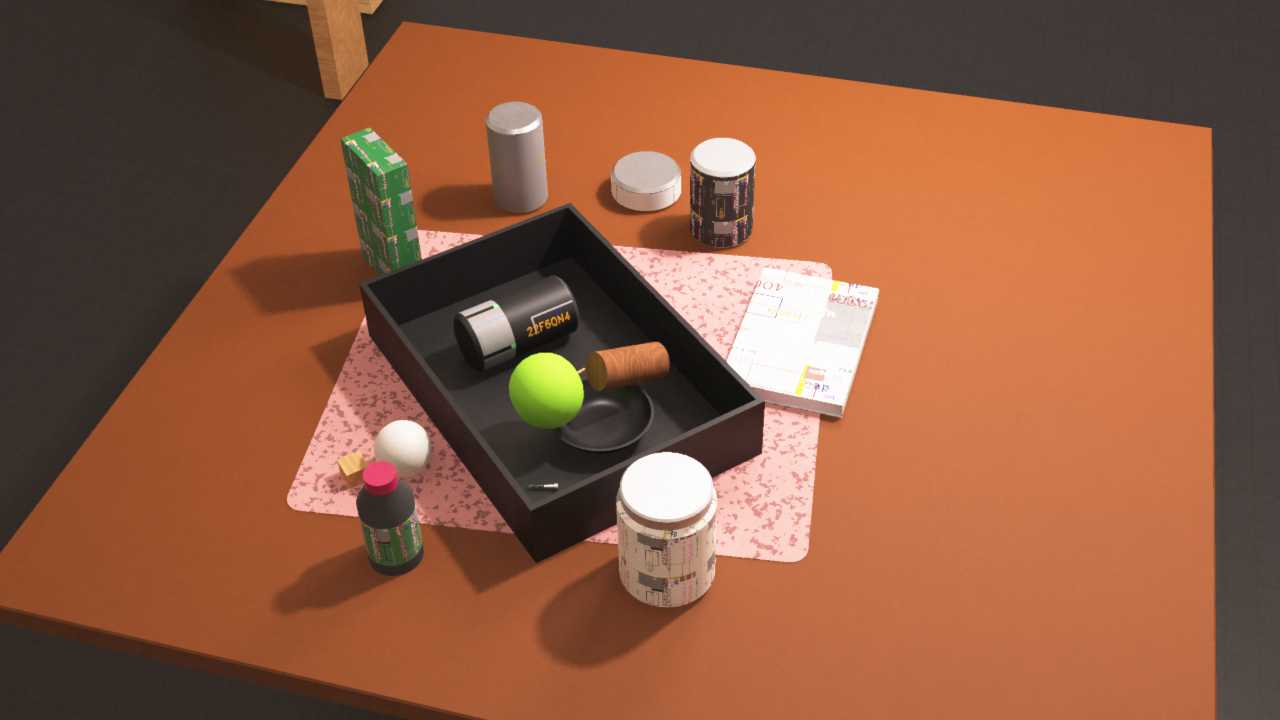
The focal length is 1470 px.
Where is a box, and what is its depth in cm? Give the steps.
Pixel: (381, 202)
Opposite edges: (369, 128), (395, 268)
Size in pixels = √((395 - 369)² + (268 - 128)²) = 142 px
Real size ≈ 15.6 cm
Depth = focal length · real size / size in pixels = 1470 · 15.6 / 142 = 161.5 cm
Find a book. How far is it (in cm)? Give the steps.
Pixel: (803, 340)
Opposite edges: (743, 321), (859, 356)
Size in pixels = √((859 - 743)² + (356 - 321)²) = 121 px
Real size ≈ 13.2 cm
Depth = focal length · real size / size in pixels = 1470 · 13.2 / 121 = 160.4 cm
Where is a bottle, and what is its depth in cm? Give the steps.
Pixel: (389, 521)
Opposite edges: (360, 524), (416, 512)
Size in pixels = √((416 - 360)² + (524 - 512)²) = 57 px
Real size ≈ 5.1 cm
Depth = focal length · real size / size in pixels = 1470 · 5.1 / 57 = 131.5 cm
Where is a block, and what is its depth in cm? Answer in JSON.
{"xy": [352, 469], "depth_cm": 144.9}
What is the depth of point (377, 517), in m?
1.323
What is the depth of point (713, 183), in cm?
165.7
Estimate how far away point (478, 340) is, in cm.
152.7
